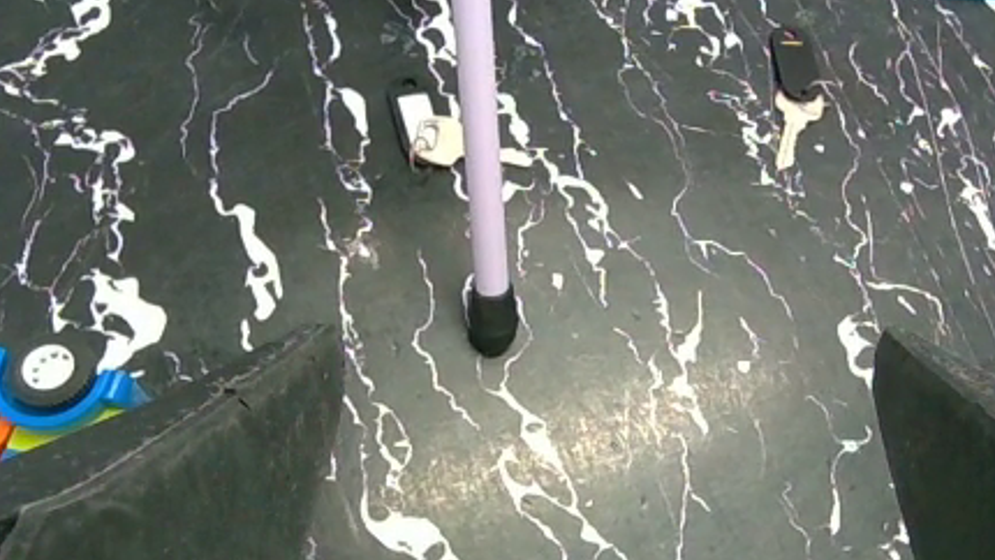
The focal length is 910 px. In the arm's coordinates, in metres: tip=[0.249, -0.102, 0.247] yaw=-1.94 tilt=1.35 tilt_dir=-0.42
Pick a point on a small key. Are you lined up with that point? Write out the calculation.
Small key: pixel (804, 114)
Going straight down, the gripper lands at: (481, 550)
Error right in the image: about 0.149 m
Error up in the image: about 0.217 m
Image right, in the arm's axes = (cos(yaw), sin(yaw)) = (cos(-1.94), sin(-1.94)) = (-0.361, -0.933)
Image up, in the arm's axes = (-sin(yaw), cos(yaw)) = (0.933, -0.361)
Move = error right * image right + error up * image up = 0.149 * (-0.361, -0.933) + 0.217 * (0.933, -0.361) = (0.149, -0.217) m
Target = tip + move = (0.249, -0.102) + (0.149, -0.217) = (0.398, -0.319) m
Length of the move = sqrt(0.149^2 + (-0.217)^2) = 0.263 m
Lined up (within 0.02 m)? 0.263 >= 0.02, so no
